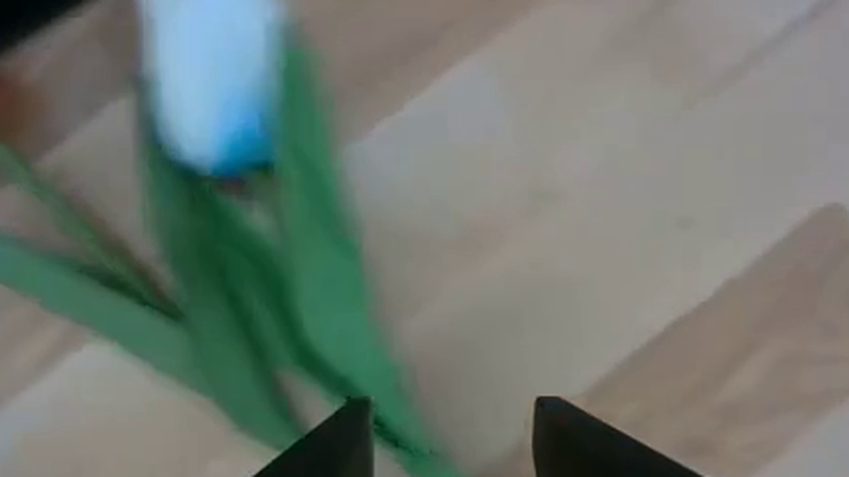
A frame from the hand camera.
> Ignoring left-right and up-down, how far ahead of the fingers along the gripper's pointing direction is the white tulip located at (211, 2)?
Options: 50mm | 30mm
50mm
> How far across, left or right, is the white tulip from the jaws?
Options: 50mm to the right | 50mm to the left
50mm to the left
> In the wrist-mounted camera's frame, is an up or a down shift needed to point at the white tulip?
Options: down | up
up
